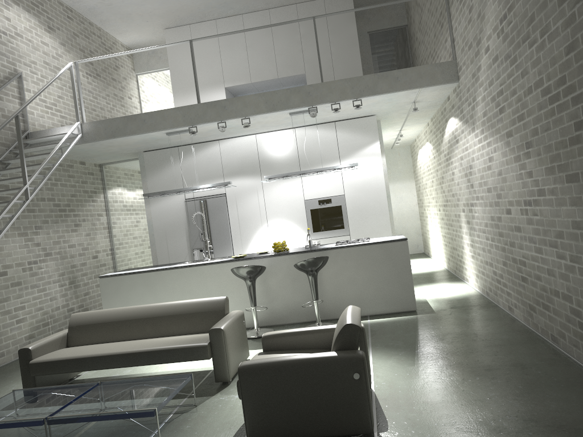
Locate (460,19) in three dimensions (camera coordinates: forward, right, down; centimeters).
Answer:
(640, 214, -253)

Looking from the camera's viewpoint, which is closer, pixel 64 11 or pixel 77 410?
pixel 77 410

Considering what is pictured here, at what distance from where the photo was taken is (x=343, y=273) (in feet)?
22.3

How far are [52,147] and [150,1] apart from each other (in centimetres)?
408

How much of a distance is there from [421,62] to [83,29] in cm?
674

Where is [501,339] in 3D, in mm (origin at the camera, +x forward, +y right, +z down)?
(4927, 2048, 1181)

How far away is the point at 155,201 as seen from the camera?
9139mm

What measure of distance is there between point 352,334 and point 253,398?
2.49ft

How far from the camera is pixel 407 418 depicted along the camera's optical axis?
3.41 metres

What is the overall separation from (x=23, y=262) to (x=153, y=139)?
2672 mm

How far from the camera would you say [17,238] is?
7321mm

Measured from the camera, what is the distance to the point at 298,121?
828cm

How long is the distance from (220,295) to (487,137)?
4011 mm

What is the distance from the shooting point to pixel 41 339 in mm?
5172

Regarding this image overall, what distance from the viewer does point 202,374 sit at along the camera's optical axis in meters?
5.08

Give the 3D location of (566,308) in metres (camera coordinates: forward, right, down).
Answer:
(4.13, 2.25, 0.73)

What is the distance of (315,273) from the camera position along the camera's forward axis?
20.8ft

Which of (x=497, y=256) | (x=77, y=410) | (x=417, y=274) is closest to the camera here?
(x=77, y=410)

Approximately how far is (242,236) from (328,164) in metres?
1.98

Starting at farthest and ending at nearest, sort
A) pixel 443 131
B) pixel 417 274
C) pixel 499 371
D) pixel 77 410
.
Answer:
1. pixel 417 274
2. pixel 443 131
3. pixel 499 371
4. pixel 77 410

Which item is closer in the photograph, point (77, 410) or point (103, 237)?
point (77, 410)

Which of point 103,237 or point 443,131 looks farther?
point 103,237

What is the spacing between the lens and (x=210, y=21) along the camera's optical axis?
11111 mm
